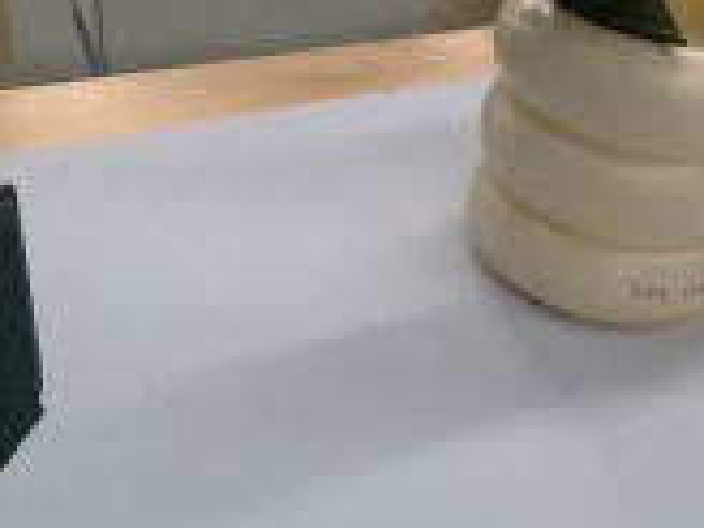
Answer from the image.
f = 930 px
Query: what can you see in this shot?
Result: A cream ringed object with red lettering, a dark object at the left edge, and a wooden table with a pale grey-blue covering.
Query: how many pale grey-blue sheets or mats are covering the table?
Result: Just one.
Query: What distance is the spot at 440,259 from the camera at in mm?
Result: around 339 millimeters
Query: I want to know how far the spot near 641,156 is from the camera. (Unit: mm)
Result: around 276 millimeters
Query: What is the Euclidean distance between the spot at 448,45 and the spot at 148,375 in mm?
Result: around 340 millimeters
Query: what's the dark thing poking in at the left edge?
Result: Can't tell for sure, it's a dark greenish-black object with straight edges, mostly cut off by the frame.
